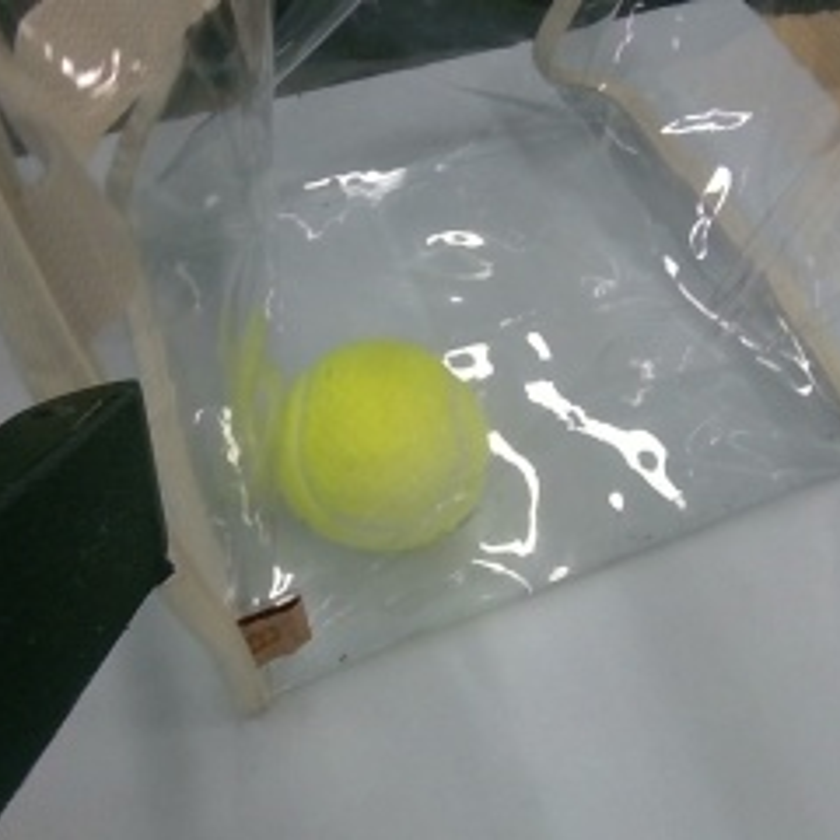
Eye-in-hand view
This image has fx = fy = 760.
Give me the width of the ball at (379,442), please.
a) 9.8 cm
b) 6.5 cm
b
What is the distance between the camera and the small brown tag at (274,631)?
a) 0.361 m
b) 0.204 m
b
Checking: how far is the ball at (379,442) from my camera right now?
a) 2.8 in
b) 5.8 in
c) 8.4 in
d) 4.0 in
c
